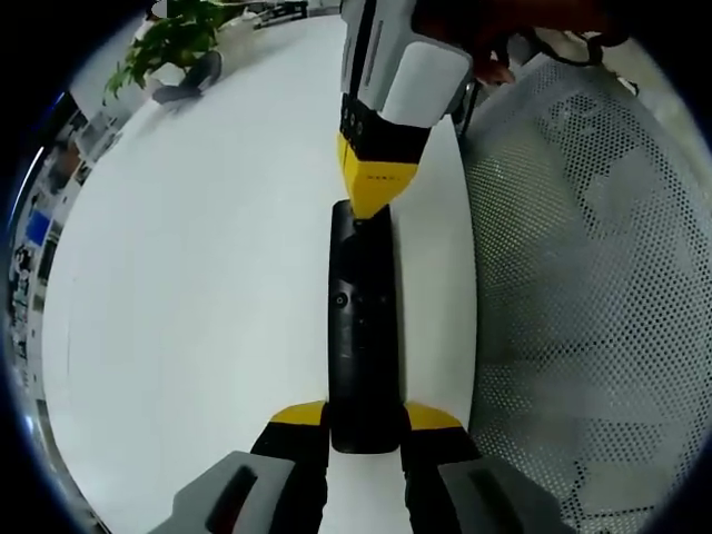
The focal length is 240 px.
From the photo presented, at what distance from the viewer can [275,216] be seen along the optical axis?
16.3cm

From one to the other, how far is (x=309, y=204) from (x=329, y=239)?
0.116ft

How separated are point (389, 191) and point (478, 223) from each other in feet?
0.300

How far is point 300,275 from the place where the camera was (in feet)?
0.492

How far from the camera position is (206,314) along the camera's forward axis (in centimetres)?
14.3

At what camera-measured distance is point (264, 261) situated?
15.3 cm

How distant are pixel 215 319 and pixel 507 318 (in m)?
0.197

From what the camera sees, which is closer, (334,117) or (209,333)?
(209,333)

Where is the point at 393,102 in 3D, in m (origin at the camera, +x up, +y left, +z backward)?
(0.054, -0.008, -0.055)

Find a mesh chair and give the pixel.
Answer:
(590, 278)

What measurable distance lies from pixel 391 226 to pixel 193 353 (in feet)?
0.565

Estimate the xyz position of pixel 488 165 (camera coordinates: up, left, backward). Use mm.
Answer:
(94, -96, -152)

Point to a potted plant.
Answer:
(178, 45)

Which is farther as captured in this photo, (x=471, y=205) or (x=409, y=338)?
(x=471, y=205)

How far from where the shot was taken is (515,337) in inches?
4.71

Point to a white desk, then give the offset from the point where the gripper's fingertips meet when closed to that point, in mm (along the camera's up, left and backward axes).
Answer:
[201,278], offset (54, 126, -26)

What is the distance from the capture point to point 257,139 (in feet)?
0.628

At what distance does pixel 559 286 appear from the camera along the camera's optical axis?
0.097 m

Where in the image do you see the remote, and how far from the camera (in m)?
(363, 334), 0.130 m

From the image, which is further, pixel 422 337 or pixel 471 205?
pixel 471 205

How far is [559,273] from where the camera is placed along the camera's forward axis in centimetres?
9.7
